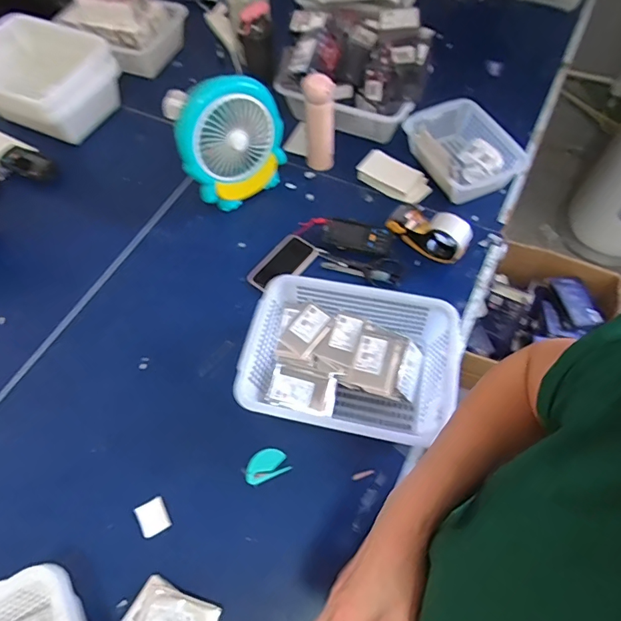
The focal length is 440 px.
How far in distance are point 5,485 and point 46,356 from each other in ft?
0.777

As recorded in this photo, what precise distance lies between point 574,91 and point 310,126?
1535 mm

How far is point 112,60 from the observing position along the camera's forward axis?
1231 mm

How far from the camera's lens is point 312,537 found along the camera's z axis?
0.719 metres

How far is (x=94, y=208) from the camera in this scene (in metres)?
1.153

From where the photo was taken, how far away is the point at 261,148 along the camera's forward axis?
1035 millimetres

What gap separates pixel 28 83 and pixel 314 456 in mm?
1418

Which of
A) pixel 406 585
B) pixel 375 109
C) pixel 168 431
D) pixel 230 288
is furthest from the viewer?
pixel 375 109

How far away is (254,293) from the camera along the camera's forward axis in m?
0.968

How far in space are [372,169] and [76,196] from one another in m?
0.762

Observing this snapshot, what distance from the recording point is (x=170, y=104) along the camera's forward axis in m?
1.222

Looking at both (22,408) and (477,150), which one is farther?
(477,150)

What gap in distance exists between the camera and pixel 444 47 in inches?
55.29

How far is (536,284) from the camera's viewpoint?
1.221 metres

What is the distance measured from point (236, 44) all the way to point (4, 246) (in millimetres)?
929

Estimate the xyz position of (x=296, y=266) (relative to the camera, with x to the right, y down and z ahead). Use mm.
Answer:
(-30, -99, 985)

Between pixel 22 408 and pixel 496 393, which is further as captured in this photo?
pixel 22 408

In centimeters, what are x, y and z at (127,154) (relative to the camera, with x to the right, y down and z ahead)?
(-49.5, -42.1, 119.8)

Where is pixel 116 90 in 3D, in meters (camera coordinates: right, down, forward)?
(-0.564, -0.638, 1.286)

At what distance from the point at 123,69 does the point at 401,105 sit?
2.731ft

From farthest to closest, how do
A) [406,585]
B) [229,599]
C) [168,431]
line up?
1. [168,431]
2. [229,599]
3. [406,585]

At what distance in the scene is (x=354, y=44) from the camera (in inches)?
42.54

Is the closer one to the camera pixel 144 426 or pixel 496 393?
pixel 496 393
